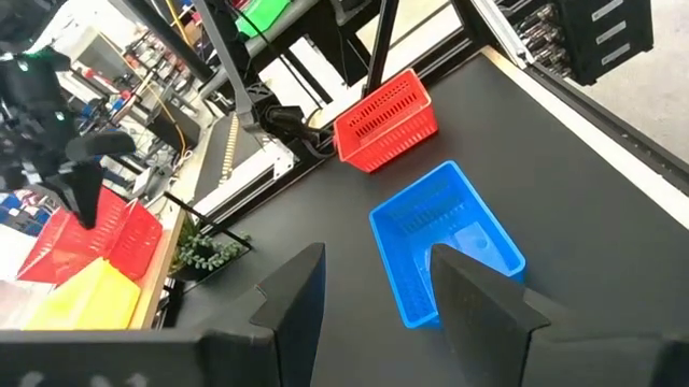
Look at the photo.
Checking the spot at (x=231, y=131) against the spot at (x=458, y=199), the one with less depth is the spot at (x=458, y=199).
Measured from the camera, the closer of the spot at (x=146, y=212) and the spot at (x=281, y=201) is the spot at (x=146, y=212).
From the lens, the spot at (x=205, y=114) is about 4740 mm away.
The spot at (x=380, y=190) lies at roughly 520 mm from the camera.
